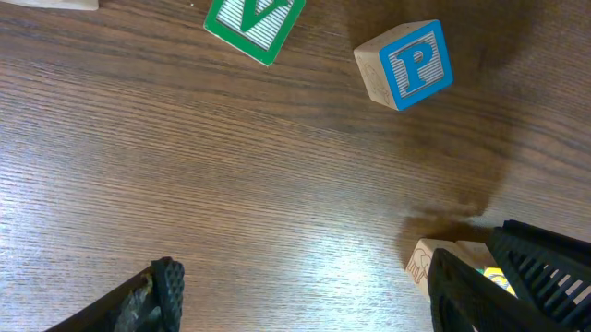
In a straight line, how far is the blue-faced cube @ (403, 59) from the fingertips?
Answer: I estimate 4.0 inches.
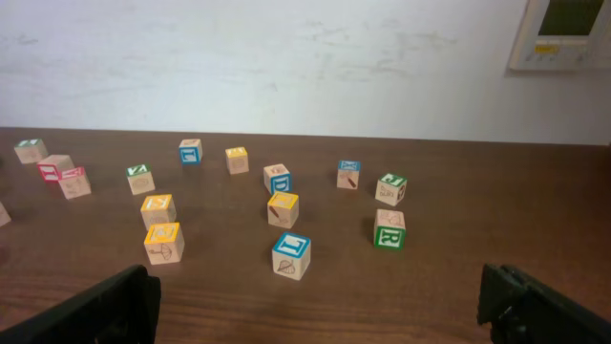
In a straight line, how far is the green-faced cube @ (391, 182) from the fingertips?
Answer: I estimate 13.9 inches.
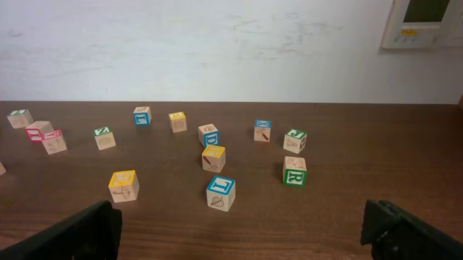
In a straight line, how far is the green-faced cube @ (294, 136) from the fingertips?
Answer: I estimate 13.8 inches.
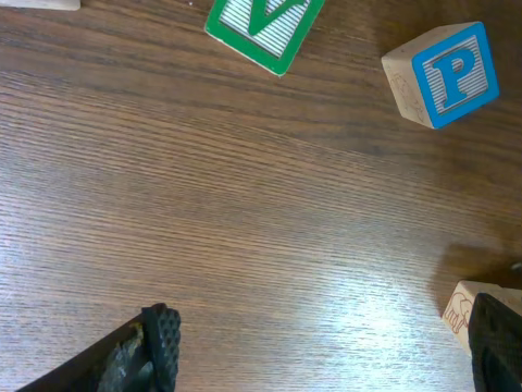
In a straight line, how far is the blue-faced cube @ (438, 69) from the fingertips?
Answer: I estimate 4.0 inches.
